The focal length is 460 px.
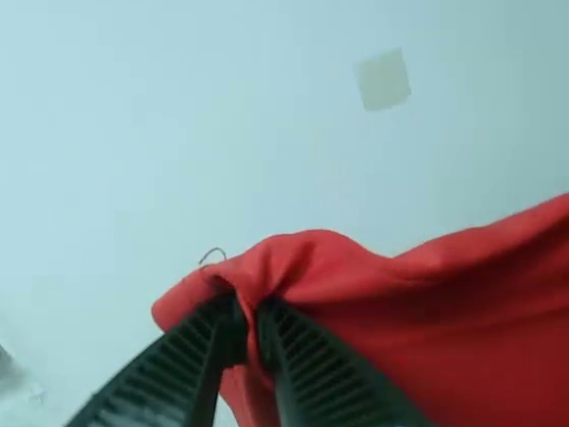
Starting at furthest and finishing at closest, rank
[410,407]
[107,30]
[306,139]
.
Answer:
[306,139] → [107,30] → [410,407]

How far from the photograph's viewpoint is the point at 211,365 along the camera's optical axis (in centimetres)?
10.5

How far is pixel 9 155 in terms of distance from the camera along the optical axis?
47.1 centimetres

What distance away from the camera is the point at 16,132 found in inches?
18.46

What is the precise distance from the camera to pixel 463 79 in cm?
55.9

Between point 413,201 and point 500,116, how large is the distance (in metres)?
0.15

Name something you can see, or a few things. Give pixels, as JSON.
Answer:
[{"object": "red shirt", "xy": [440, 318]}]

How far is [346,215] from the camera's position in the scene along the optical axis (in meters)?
0.56

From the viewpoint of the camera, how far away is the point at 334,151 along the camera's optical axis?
541 mm

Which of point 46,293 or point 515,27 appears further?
point 515,27

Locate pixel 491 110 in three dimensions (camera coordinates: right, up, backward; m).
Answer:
(0.253, 0.125, -0.574)

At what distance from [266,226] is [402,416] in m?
0.46

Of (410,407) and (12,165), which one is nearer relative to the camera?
(410,407)

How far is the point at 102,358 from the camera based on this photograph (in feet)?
1.75

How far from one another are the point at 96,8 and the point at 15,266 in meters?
0.28

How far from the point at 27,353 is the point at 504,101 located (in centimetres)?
63.2

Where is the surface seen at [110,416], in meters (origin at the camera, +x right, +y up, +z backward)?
(-0.032, -0.037, -0.083)

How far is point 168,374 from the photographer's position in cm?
9.5
